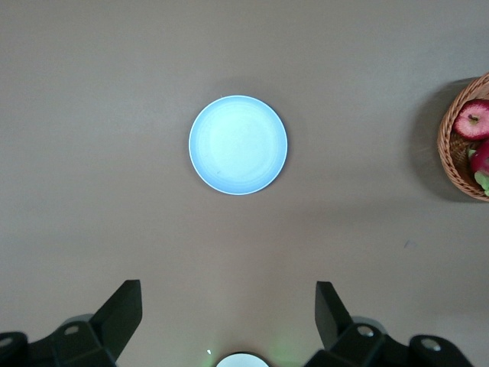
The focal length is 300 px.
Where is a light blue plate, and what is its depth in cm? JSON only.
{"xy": [239, 144], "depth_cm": 61.4}
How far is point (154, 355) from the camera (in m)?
0.711
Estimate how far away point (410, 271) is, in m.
0.648
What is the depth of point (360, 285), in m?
0.658
